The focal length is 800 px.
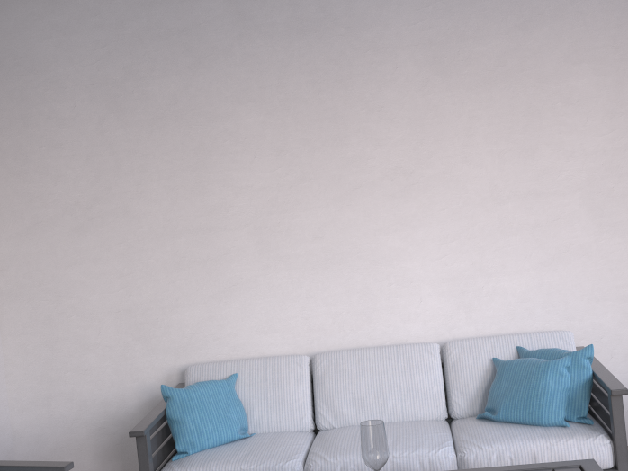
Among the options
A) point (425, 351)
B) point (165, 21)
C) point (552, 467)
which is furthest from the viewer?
point (165, 21)

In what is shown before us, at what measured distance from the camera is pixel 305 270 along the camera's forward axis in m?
4.30

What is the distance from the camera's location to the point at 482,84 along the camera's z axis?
4.17 m

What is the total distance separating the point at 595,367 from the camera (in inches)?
145

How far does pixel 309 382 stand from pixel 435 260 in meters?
0.92

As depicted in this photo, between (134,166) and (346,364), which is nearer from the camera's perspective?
(346,364)

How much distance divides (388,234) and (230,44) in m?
1.33

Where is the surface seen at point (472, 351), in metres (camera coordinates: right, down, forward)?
(0.80, 0.58, 3.98)

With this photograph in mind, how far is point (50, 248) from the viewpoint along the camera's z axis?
14.6 ft

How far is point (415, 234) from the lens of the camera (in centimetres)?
423

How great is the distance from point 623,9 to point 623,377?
1915 mm

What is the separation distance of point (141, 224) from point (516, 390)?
85.2 inches

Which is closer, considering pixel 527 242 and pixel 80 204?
pixel 527 242

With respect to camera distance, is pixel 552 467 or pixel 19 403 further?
pixel 19 403

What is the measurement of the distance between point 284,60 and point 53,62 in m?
1.28

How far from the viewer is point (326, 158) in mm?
4273

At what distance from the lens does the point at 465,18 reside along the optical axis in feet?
13.7

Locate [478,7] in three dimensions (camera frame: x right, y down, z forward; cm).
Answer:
(86, -120, 417)

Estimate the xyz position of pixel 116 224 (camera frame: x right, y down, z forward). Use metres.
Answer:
(-1.08, -0.06, 4.41)

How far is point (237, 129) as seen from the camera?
4.33 meters

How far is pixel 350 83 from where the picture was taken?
13.9ft

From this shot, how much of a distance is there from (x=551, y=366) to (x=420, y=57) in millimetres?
1735

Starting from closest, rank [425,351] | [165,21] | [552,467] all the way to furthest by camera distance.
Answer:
[552,467] → [425,351] → [165,21]
